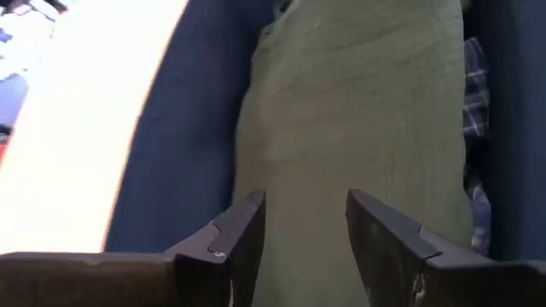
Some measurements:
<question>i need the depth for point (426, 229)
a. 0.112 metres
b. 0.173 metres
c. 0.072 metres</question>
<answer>c</answer>
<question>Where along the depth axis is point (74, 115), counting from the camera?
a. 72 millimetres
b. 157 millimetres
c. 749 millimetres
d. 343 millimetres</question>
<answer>c</answer>
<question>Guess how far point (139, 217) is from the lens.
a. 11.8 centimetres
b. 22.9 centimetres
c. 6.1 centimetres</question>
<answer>b</answer>
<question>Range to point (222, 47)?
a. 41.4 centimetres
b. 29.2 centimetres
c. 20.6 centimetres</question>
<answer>b</answer>
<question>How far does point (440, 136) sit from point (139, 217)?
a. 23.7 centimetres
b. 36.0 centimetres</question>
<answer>a</answer>
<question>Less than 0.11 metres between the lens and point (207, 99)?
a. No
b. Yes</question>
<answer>a</answer>
